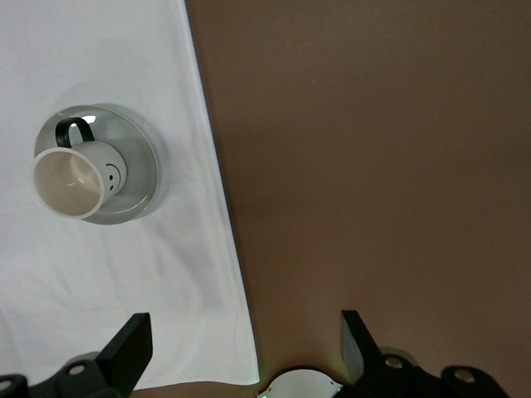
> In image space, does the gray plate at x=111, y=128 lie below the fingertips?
no
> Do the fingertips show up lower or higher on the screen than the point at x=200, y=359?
higher
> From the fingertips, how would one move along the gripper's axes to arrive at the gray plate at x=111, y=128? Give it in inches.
left: 8.4, up: 5.1 and forward: 12.5
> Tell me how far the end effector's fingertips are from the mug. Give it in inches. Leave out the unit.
17.5
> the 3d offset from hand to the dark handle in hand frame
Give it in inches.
left: 9.7, up: 4.9 and forward: 10.2
